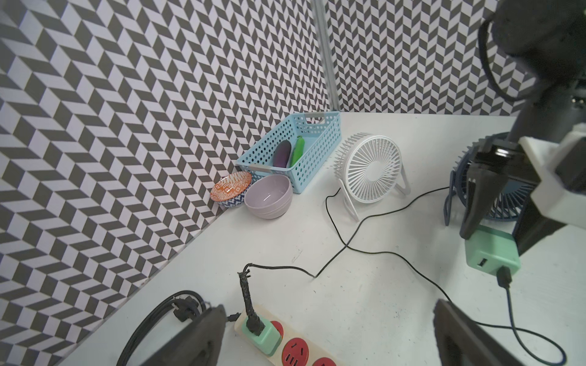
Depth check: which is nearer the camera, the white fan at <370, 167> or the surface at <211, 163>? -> white fan at <370, 167>
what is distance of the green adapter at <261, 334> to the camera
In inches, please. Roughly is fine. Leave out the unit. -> 10
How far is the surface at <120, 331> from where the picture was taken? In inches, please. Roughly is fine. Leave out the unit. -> 15
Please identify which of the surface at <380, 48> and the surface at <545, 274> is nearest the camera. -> surface at <545, 274>
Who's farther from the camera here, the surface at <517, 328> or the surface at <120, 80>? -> surface at <120, 80>
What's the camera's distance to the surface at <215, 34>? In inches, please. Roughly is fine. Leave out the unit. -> 20
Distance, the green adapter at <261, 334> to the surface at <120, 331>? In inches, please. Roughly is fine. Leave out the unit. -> 14
